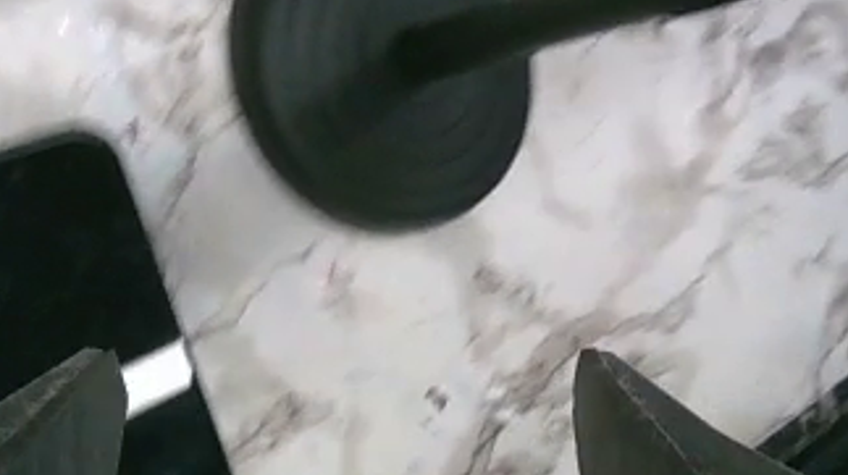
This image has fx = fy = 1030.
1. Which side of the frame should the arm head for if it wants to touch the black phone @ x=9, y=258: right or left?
left
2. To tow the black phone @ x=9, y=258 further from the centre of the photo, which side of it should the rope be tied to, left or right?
left
